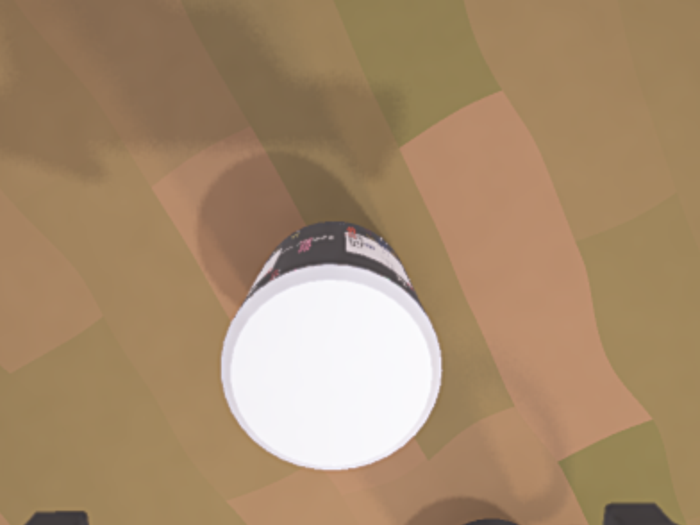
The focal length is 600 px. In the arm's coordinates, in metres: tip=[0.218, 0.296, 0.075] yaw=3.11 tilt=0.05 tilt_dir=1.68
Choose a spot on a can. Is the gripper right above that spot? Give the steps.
Can: at (331, 350)
Spot straight below the gripper: (344, 367)
Offset right in the image ≈ -0.004 m
Offset up in the image ≈ 0.006 m
Image right, in the arm's axes = (cos(yaw), sin(yaw)) = (cos(3.11), sin(3.11)) = (-1.000, 0.032)
Image up, in the arm's axes = (-sin(yaw), cos(yaw)) = (-0.032, -1.000)
Move = offset right · image right + offset up · image up = -0.004 · (-1.000, 0.032) + 0.006 · (-0.032, -1.000) = (0.004, -0.006) m
Goal = tip + move = (0.218, 0.296) + (0.004, -0.006) = (0.222, 0.290) m
Distance to move = √(0.004² + (-0.006)²) = 0.007 m
Lined up (within 0.02 m)? 0.007 < 0.02, so yes
